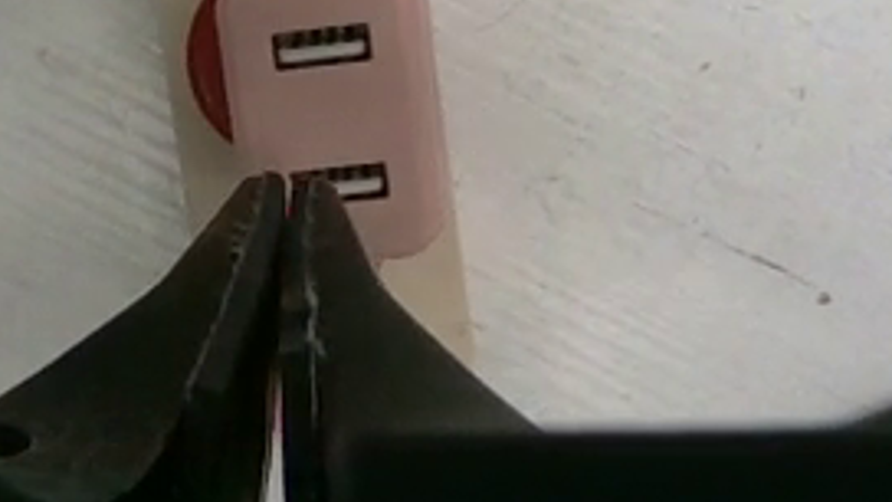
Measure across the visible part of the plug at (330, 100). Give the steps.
Real span ≈ 2.9 cm
Endpoints: (228, 113), (433, 87)
Span in the image = √((433 - 228)² + (113 - 87)²) = 207 px
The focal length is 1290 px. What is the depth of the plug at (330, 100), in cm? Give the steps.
Depth = focal length · real span / span in the image = 1290 · 2.9 / 207 = 18.1 cm
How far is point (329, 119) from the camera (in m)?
0.180
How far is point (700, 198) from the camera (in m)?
0.248
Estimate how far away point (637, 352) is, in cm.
25.3
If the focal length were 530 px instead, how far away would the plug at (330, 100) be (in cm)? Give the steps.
Depth = focal length · real span / span in the image = 530 · 2.9 / 207 = 7.4 cm
